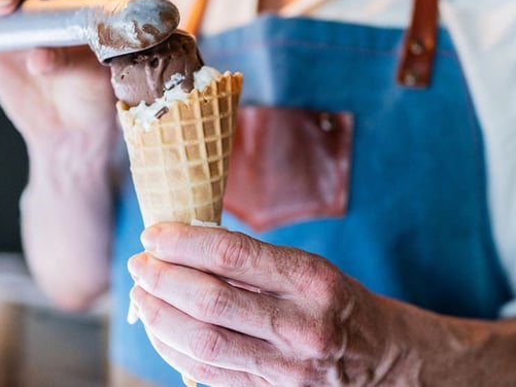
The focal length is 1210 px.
Query: Need depth of the waffle cone at pixel x=183, y=154 from the camera. I need it in centimeters. Return JSON.
Result: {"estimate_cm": 67.1}
Query: Give the depth of the metal ice cream scoop at pixel x=78, y=25 relative to the camera. I need it in centimeters. Return JSON.
Result: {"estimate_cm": 60.9}
Query: Guess how far the chocolate ice cream scoop at pixel x=156, y=70 is from the lens. I need it in centimeters. Return JSON.
Result: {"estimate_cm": 63.6}
Query: the depth at the point at x=165, y=235 in centimeters? Return JSON.
Result: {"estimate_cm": 62.2}
Query: From the viewpoint of this shot, is the point at x=515, y=203 under 200 cm away? Return JSON.
Result: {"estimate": true}
Query: what depth is the point at x=454, y=94 at
I need it in centimeters. Return JSON.
Result: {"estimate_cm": 90.6}
Query: distance from the waffle cone at pixel x=183, y=154 to the chocolate ice cream scoop at pixel x=156, y=70 in centimeters? Return JSON.
Result: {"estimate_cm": 5.8}
Query: please estimate depth for the point at x=454, y=287
I need it in centimeters. Return JSON.
Result: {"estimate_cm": 91.9}
